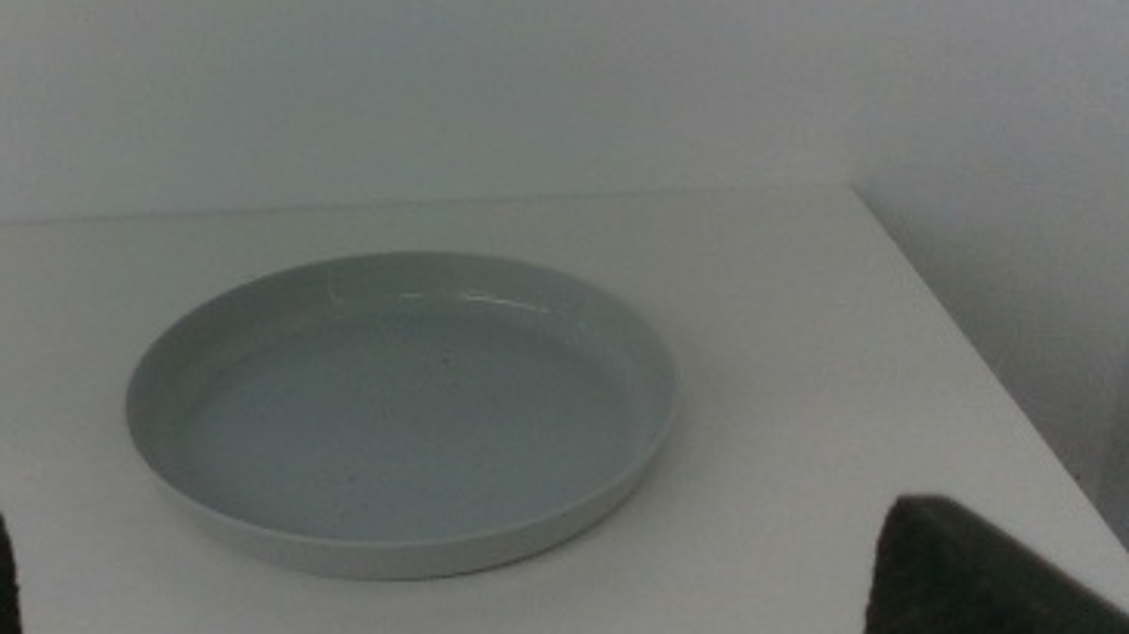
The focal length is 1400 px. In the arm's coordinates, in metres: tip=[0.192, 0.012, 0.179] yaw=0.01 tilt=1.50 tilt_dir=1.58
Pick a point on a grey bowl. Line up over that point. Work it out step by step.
Grey bowl: at (400, 406)
Spot straight below the gripper: below the picture
Offset right in the picture ≈ -0.002 m
Offset up in the picture ≈ 0.327 m
Picture right, in the arm's axes = (cos(yaw), sin(yaw)) = (cos(0.01), sin(0.01)) = (1.000, 0.010)
Picture up, in the arm's axes = (-sin(yaw), cos(yaw)) = (-0.010, 1.000)
Move = offset right · picture right + offset up · picture up = -0.002 · (1.000, 0.010) + 0.327 · (-0.010, 1.000) = (-0.005, 0.327) m
Goal = tip + move = (0.192, 0.012) + (-0.005, 0.327) = (0.187, 0.339) m
Length of the move = √((-0.005)² + 0.327²) = 0.327 m
Lined up already (within 0.02 m)? 0.327 ≥ 0.02, so no
